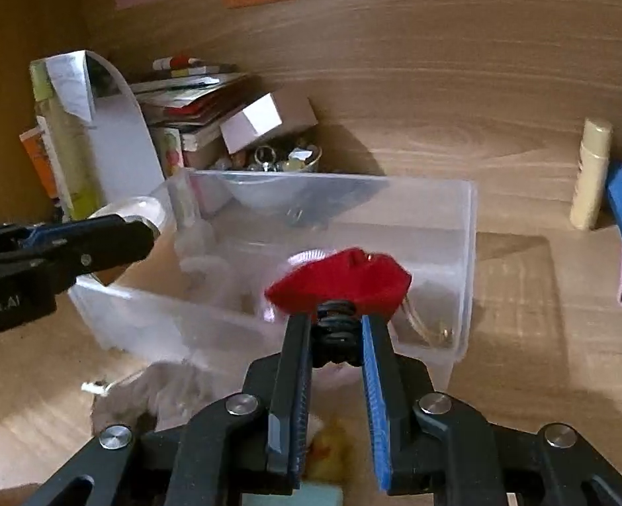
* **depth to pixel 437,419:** 70 mm
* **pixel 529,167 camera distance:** 358 mm
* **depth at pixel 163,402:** 165 mm
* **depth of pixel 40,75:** 348 mm
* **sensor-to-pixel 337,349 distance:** 112 mm
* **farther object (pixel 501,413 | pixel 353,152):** pixel 353,152
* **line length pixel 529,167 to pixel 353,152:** 187 mm
